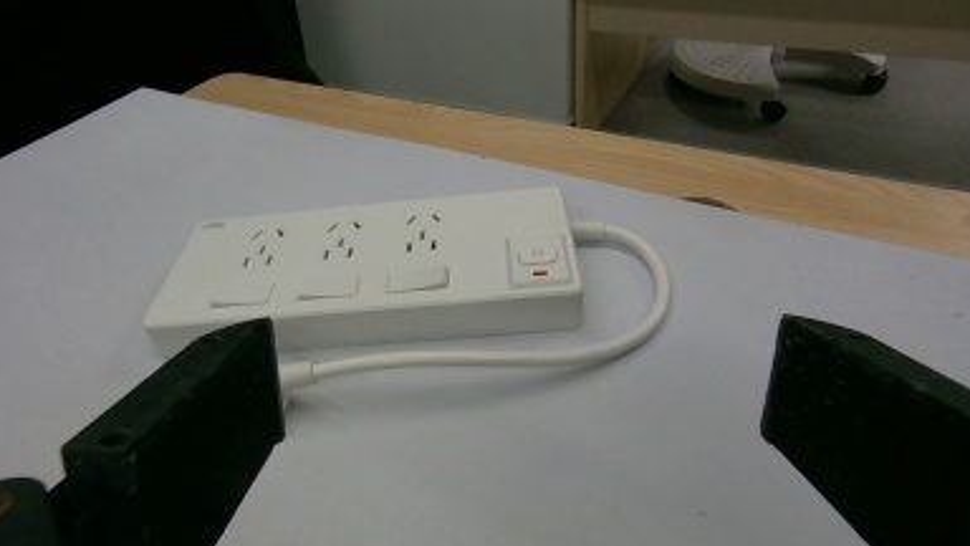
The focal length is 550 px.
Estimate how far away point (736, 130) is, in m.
1.568
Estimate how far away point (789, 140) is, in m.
1.502
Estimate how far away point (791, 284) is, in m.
0.268
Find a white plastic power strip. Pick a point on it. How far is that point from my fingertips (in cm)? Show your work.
Where the fingertips would meet: at (517, 335), depth ≈ 11.2 cm
White plastic power strip: at (435, 269), depth ≈ 26.5 cm
Ahead = object depth - fingertip depth = 26.5 - 11.2 = 15.3 cm
Right of the fingertips ≈ -2.7 cm
Down from the fingertips ≈ -2.3 cm
Straight-line distance = √(ahead² + right² + down²) = √(15.3² + (-2.7)² + (-2.3)²) = 15.7 cm
